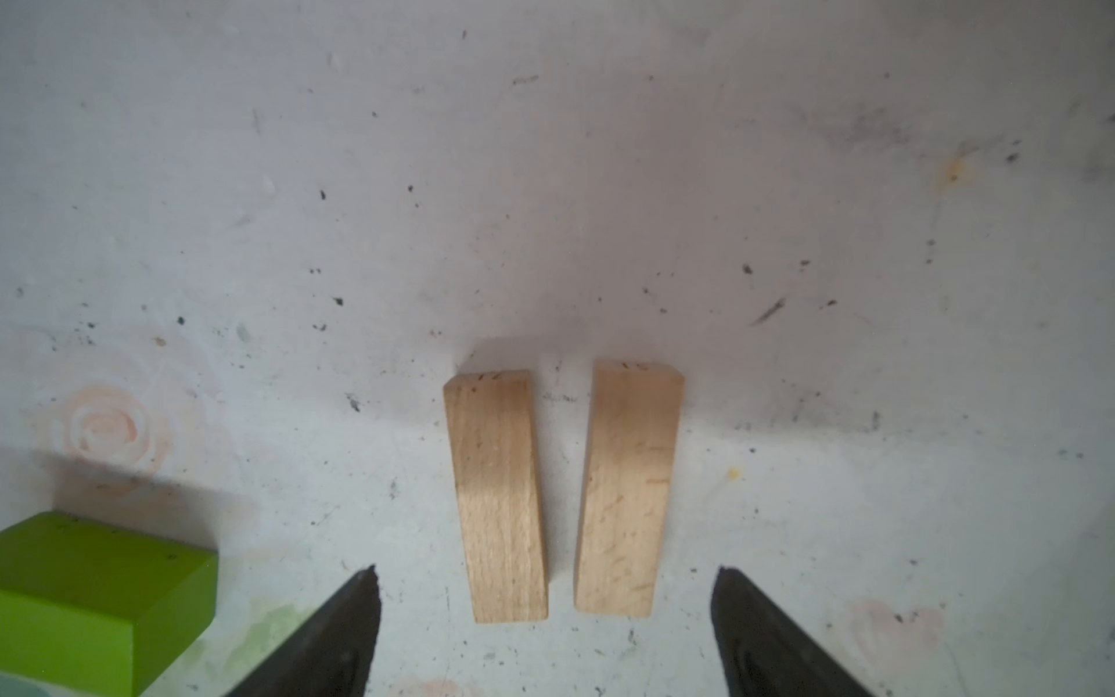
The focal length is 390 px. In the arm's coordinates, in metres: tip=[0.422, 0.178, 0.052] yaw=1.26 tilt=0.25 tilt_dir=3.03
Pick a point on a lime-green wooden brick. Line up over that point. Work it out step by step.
Lime-green wooden brick: pixel (106, 593)
Spot straight below the gripper: (548, 502)
Gap right in the image ≈ -0.132 m
Gap up in the image ≈ -0.016 m
Image right, in the arm's axes = (cos(yaw), sin(yaw)) = (cos(1.26), sin(1.26)) = (0.306, 0.952)
Image up, in the arm's axes = (-sin(yaw), cos(yaw)) = (-0.952, 0.306)
Move = gap right × image right + gap up × image up = -0.132 × (0.306, 0.952) + (-0.016) × (-0.952, 0.306) = (-0.025, -0.131) m
Target = tip + move = (0.422, 0.178) + (-0.025, -0.131) = (0.397, 0.047) m
Length of the move = √((-0.025)² + (-0.131)²) = 0.133 m
Lined up before the move (within 0.02 m)? 0.133 ≥ 0.02, so no
